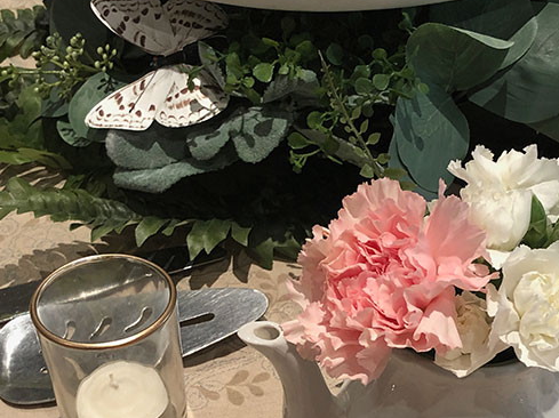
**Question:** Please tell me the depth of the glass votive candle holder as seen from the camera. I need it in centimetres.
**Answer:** 58

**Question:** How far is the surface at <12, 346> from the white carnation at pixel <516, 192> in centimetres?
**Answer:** 25

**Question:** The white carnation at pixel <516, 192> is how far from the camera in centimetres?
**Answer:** 47

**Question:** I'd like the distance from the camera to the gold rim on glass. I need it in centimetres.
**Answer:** 55

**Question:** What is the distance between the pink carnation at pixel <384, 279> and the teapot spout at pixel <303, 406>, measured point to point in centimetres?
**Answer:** 8

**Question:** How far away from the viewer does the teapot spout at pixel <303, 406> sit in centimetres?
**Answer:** 51

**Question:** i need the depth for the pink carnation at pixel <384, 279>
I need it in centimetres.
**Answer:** 46

